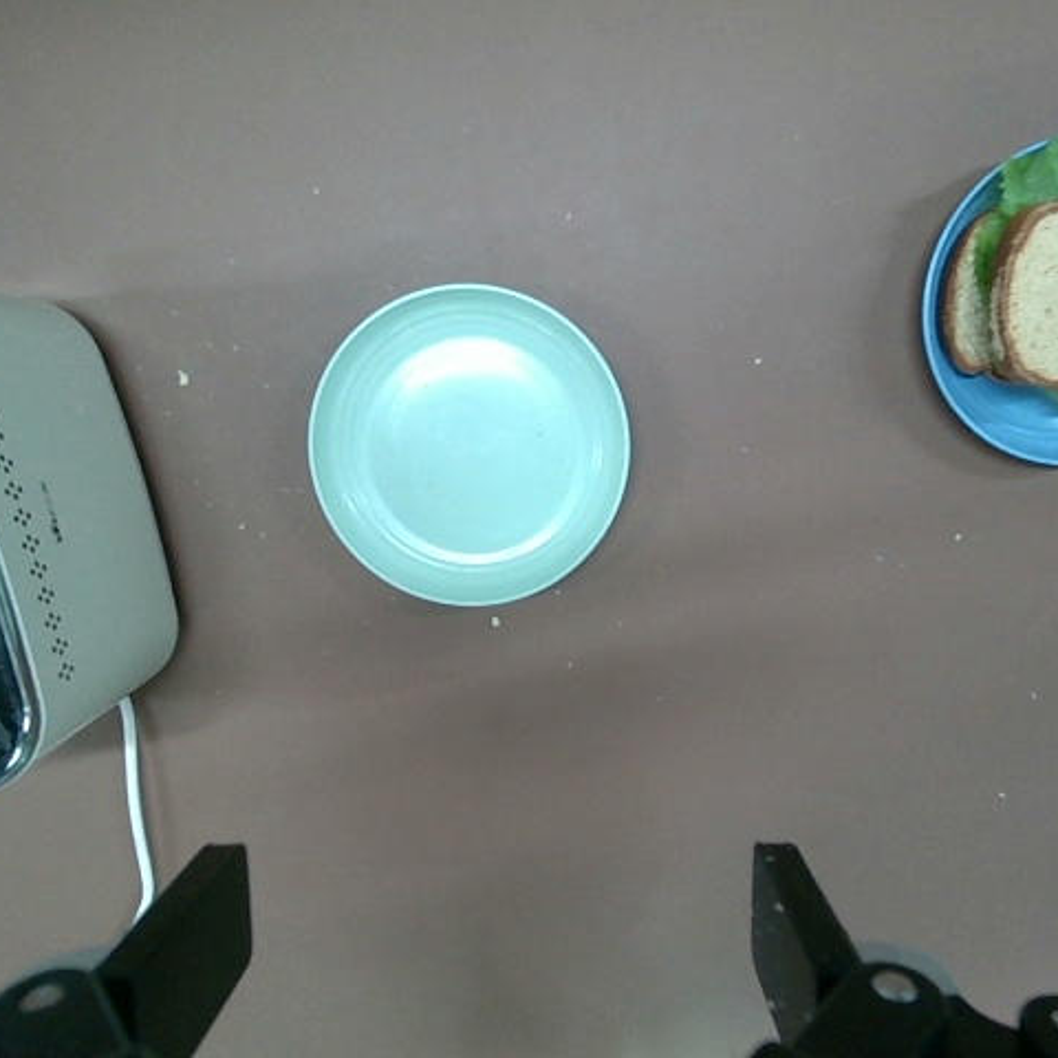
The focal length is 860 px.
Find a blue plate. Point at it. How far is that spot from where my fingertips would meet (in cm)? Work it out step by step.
Where the fingertips would meet: pixel (505, 860), depth ≈ 16.4 cm
Blue plate: pixel (470, 424), depth ≈ 54.3 cm
Ahead = object depth - fingertip depth = 54.3 - 16.4 = 37.9 cm
Right of the fingertips ≈ -4.6 cm
Down from the fingertips ≈ -13.5 cm
Straight-line distance = √(ahead² + right² + down²) = √(37.9² + (-4.6)² + (-13.5)²) = 40.5 cm
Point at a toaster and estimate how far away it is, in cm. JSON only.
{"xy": [9, 594], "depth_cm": 39.1}
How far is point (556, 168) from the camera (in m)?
0.520
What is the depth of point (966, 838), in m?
0.605
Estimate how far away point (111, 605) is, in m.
0.476
